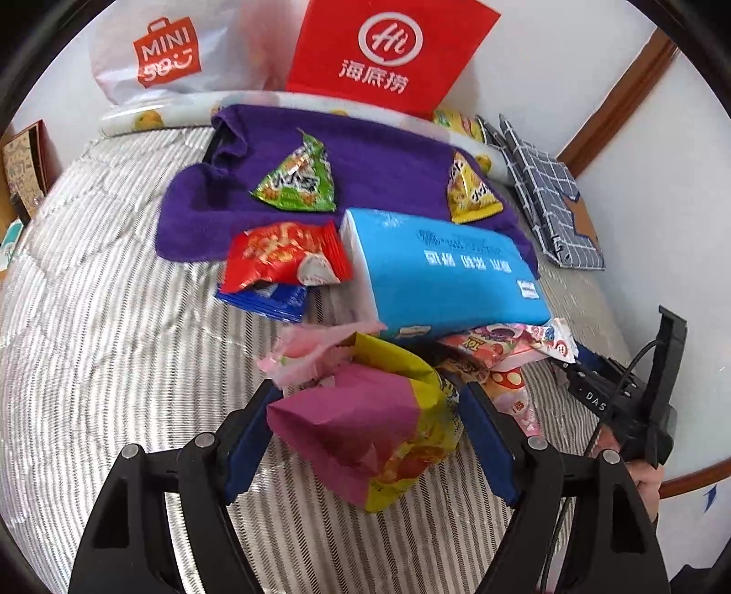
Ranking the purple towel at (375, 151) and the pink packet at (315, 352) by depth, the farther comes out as the purple towel.
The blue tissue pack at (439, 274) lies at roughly 16 centimeters from the camera.
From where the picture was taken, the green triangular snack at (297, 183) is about 20 centimeters away.
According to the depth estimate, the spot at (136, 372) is 12 centimeters from the camera.
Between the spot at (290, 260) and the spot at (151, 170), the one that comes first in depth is the spot at (290, 260).
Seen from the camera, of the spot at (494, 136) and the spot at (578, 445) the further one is the spot at (494, 136).
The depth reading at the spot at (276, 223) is 17 centimeters.
